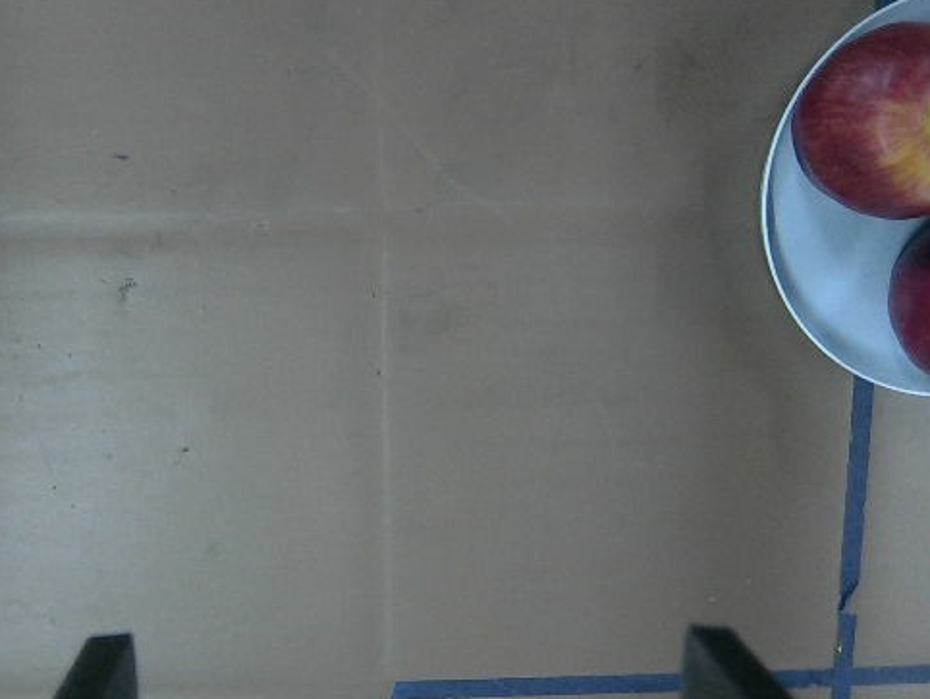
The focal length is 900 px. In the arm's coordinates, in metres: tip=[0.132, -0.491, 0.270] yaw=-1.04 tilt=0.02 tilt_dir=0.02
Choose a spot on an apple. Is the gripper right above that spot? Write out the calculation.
Apple: at (871, 116)
Going straight down, the gripper lands at: (361, 404)
Error right in the image: about 0.196 m
Error up in the image: about 0.120 m
Image right, in the arm's axes = (cos(yaw), sin(yaw)) = (cos(-1.04), sin(-1.04)) = (0.506, -0.862)
Image up, in the arm's axes = (-sin(yaw), cos(yaw)) = (0.862, 0.506)
Move = error right * image right + error up * image up = 0.196 * (0.506, -0.862) + 0.120 * (0.862, 0.506) = (0.203, -0.108) m
New position = tip + move = (0.132, -0.491) + (0.203, -0.108) = (0.335, -0.599) m
Length of the move = sqrt(0.203^2 + (-0.108)^2) = 0.230 m
Lined up (within 0.02 m)? 0.230 >= 0.02, so no
